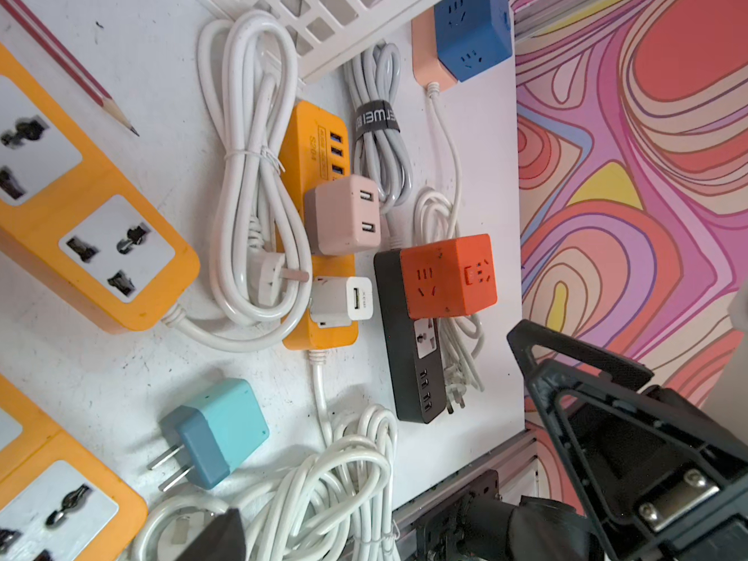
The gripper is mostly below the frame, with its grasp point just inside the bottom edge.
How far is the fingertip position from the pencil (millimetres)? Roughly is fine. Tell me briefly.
The pencil sits 245 mm from the gripper's fingertips.
